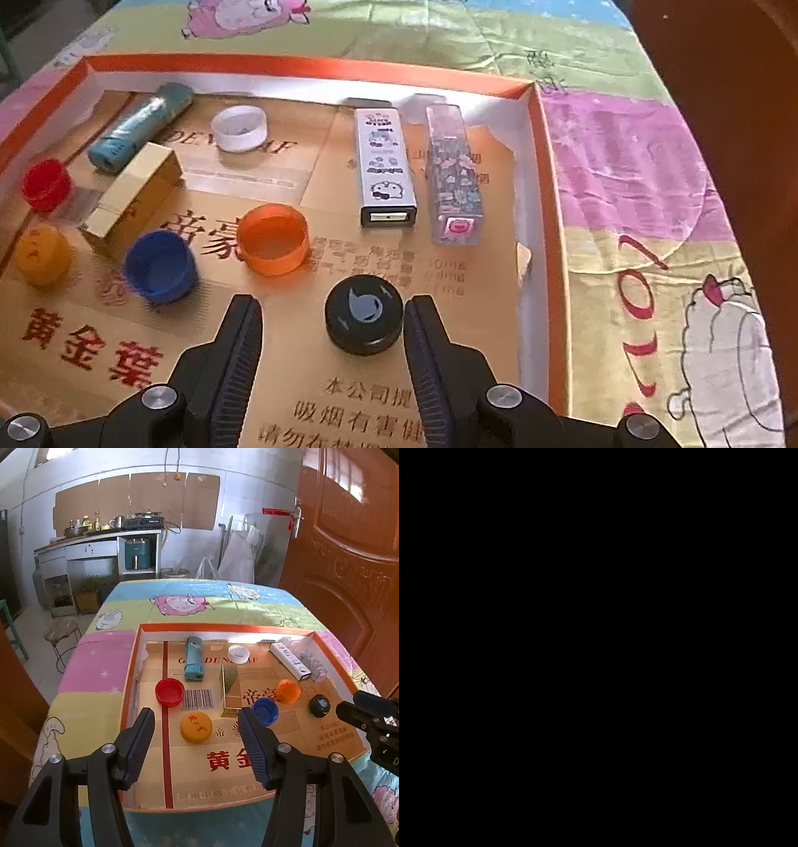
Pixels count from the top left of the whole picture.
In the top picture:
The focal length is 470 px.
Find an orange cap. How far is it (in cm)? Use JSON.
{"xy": [274, 237], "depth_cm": 19.7}
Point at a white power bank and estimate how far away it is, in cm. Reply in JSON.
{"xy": [385, 167], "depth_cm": 22.1}
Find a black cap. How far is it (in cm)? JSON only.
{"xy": [363, 315], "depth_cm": 16.6}
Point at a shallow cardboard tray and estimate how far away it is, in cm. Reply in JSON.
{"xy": [545, 200], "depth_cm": 18.9}
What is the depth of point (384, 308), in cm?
16.7
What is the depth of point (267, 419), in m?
0.152
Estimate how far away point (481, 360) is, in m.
0.090
